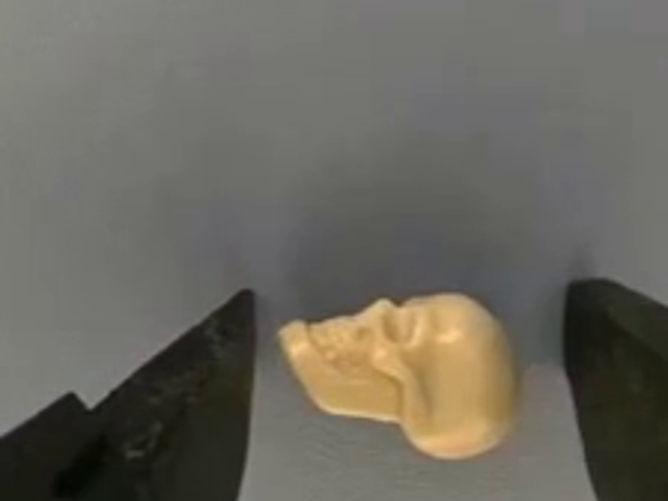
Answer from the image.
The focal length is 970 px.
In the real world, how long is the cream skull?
Maybe 0.022m.
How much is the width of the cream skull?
That'd be about 0.014m.
